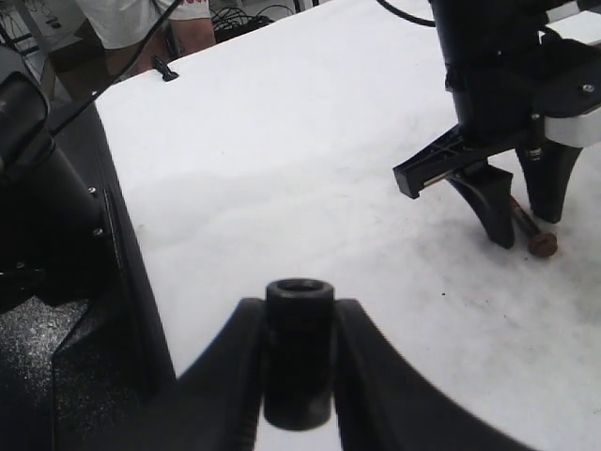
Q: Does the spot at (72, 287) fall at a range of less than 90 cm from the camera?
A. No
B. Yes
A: B
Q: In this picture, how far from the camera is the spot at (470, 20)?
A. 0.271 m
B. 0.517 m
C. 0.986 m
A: A
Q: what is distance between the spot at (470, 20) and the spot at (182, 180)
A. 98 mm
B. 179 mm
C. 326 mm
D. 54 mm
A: C
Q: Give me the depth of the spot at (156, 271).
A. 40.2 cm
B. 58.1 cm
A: A
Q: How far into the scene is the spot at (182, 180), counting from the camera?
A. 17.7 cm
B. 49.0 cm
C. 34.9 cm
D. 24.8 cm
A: B
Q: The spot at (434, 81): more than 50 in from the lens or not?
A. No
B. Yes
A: A
